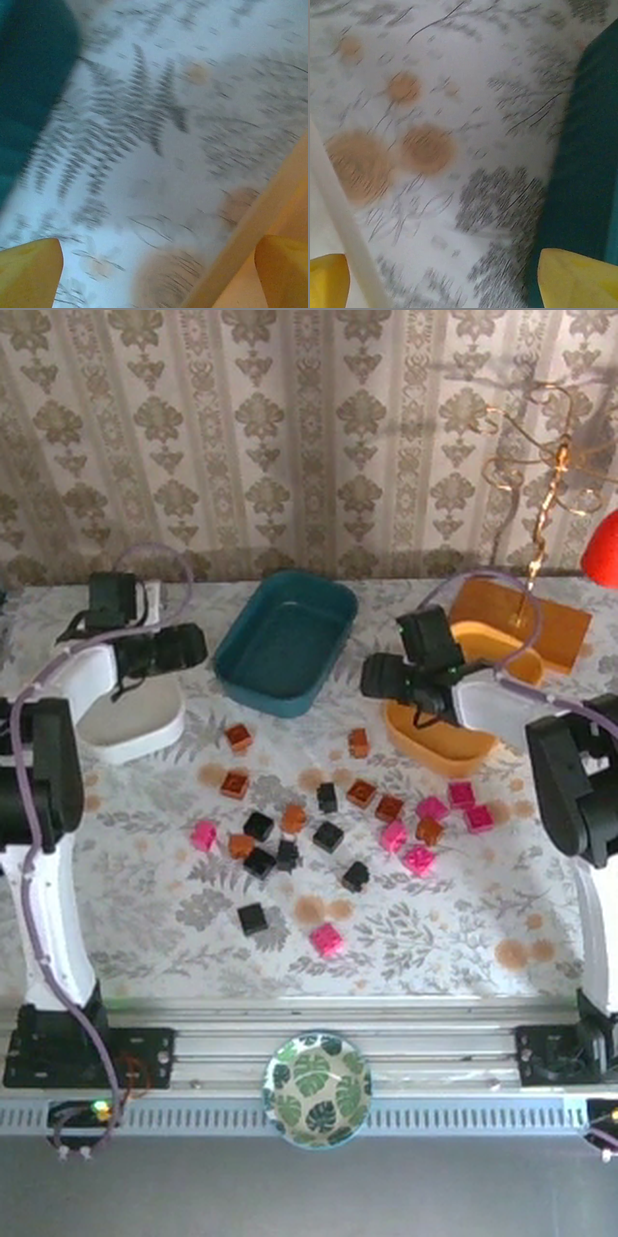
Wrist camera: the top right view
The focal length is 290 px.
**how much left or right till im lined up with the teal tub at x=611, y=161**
77 millimeters to the right.

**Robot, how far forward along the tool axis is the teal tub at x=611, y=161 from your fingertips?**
Approximately 47 millimeters.

